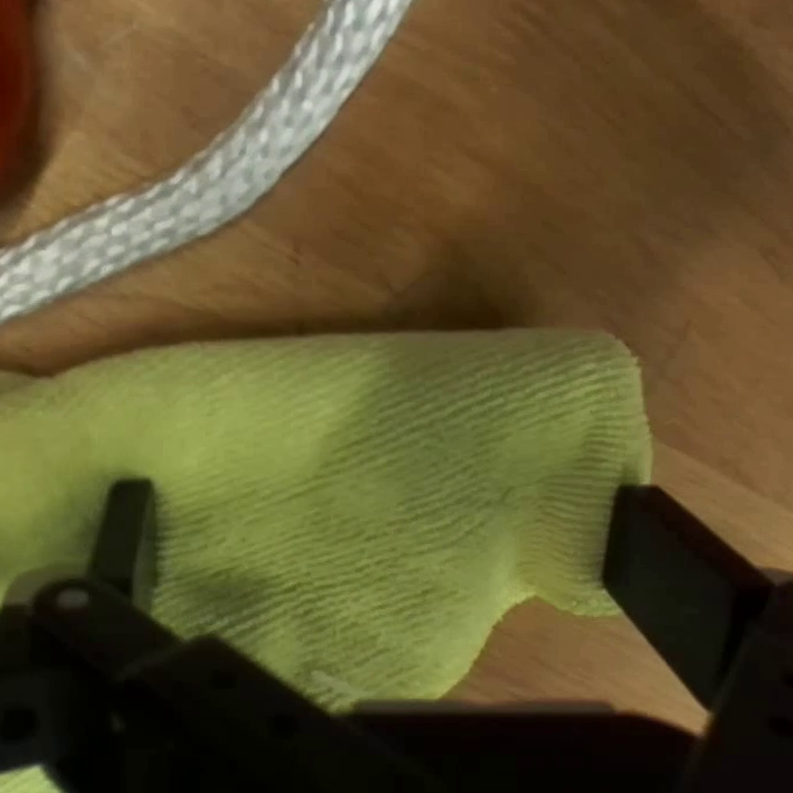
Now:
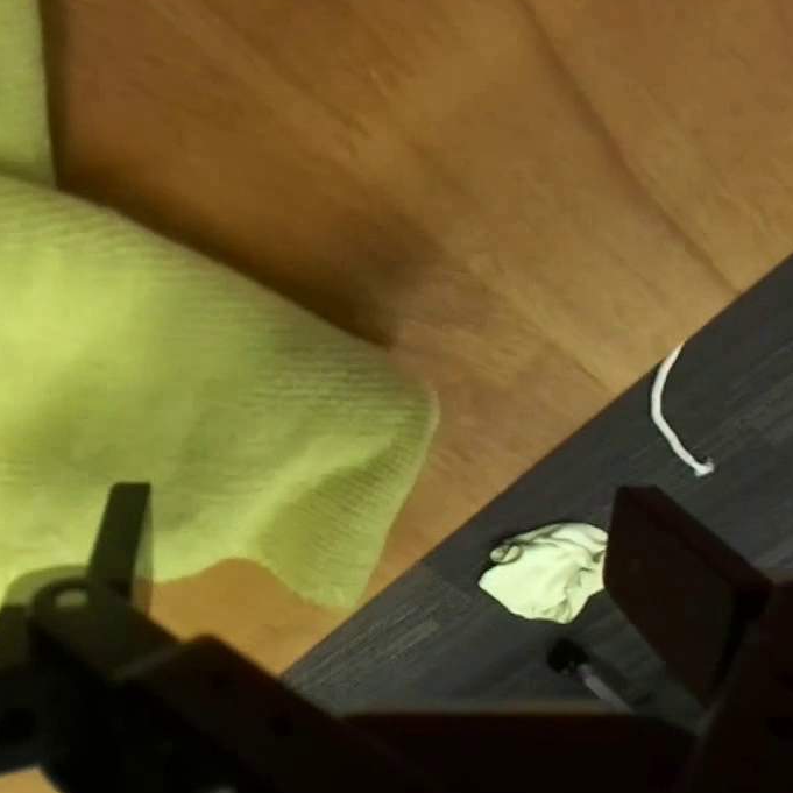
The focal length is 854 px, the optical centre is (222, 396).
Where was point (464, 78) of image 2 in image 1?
out of view
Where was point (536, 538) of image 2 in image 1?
out of view
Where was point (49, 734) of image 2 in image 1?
on the gripper
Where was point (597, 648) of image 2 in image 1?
out of view
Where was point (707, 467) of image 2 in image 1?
out of view
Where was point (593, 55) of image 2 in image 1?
out of view
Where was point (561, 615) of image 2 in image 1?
out of view
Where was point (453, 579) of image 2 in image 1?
out of view
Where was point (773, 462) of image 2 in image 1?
out of view
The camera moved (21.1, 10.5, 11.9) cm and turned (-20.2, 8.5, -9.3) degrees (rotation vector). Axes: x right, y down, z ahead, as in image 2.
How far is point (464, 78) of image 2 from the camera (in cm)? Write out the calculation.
In image 1: out of view, so can't triangulate
Depth by eye ≈ 15.4 cm
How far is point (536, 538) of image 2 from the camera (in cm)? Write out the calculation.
In image 1: out of view, so can't triangulate
Depth by eye ≈ 146.9 cm
